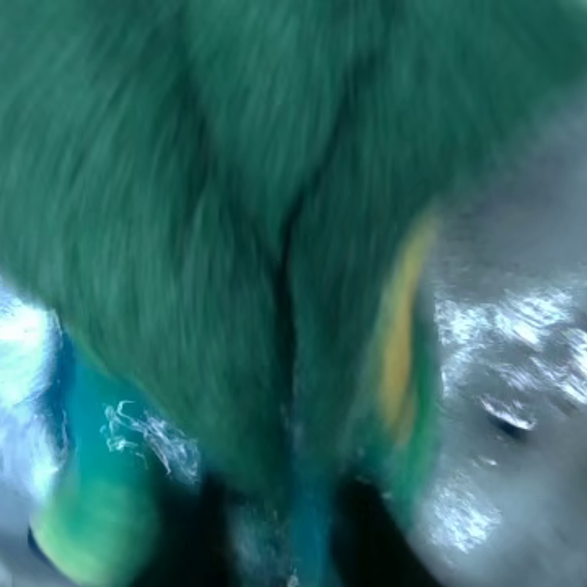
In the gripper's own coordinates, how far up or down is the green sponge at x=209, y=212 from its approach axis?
4.7 centimetres up
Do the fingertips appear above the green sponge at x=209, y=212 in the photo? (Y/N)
N
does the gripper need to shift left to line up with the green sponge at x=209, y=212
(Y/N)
Y
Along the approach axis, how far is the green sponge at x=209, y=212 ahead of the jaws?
approximately 0.8 centimetres
